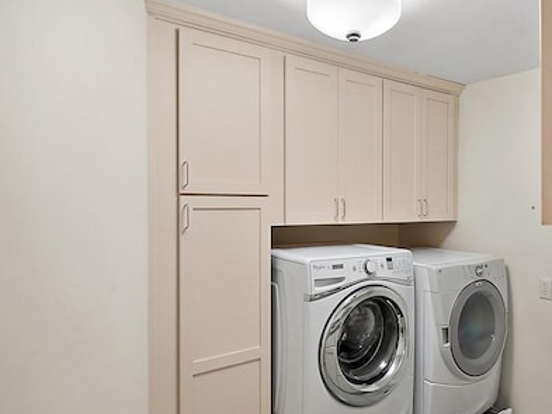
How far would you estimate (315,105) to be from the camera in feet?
7.43

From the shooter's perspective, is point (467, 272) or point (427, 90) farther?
point (427, 90)

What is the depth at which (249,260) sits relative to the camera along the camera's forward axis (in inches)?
80.1

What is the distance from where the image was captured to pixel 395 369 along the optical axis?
6.88ft

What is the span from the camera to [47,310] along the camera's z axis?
1384mm

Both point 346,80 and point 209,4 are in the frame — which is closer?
point 209,4

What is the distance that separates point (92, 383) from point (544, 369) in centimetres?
236

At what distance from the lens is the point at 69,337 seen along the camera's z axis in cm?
143

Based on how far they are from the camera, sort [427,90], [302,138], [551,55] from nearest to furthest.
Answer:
1. [551,55]
2. [302,138]
3. [427,90]

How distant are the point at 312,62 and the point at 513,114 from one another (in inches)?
51.4

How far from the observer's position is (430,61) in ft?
7.78

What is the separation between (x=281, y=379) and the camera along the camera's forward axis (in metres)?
2.06

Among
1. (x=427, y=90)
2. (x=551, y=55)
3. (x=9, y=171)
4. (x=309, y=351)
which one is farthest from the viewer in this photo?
(x=427, y=90)

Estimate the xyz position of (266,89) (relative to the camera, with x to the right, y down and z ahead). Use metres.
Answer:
(-0.04, -0.56, 2.11)

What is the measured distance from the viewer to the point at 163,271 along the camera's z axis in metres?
1.87

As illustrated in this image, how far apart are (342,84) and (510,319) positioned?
69.3 inches

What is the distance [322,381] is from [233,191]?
0.94 meters

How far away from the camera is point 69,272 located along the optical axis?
1.43 m

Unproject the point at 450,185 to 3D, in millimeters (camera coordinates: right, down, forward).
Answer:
(1193, -144, 2817)

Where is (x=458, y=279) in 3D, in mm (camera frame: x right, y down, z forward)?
(1002, 400, 2233)

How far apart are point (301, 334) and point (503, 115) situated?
1.87 m

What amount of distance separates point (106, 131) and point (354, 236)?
73.9 inches

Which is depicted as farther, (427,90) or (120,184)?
(427,90)
